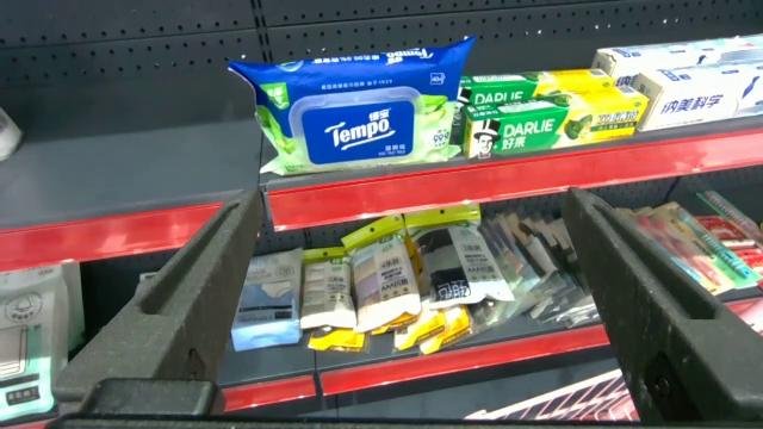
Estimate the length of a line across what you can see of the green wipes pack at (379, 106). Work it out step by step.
Real size ≈ 14.2 cm
Edges: (258, 119), (454, 99)
Size in the image = √((454 − 258)² + (119 − 99)²) = 197 px
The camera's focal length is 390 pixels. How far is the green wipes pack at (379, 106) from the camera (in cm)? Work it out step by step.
Depth = focal length × real size ÷ size in the image = 390 × 14.2 ÷ 197 = 28.1 cm
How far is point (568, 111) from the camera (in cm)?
30.4
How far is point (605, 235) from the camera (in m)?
0.103
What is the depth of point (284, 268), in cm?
73.4
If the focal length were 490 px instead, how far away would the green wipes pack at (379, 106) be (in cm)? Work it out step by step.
Depth = focal length × real size ÷ size in the image = 490 × 14.2 ÷ 197 = 35.3 cm
